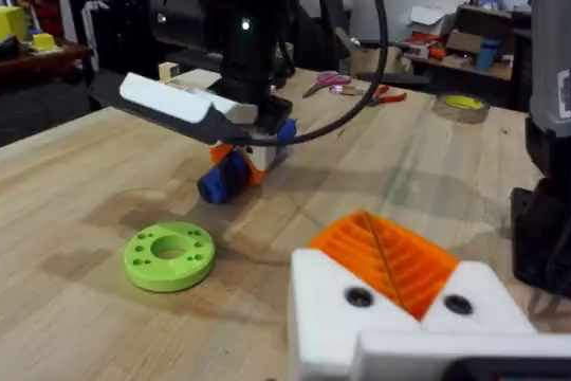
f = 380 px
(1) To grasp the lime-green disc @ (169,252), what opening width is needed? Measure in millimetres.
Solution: approximately 86 millimetres
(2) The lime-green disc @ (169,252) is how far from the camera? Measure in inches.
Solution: approximately 15.9 inches
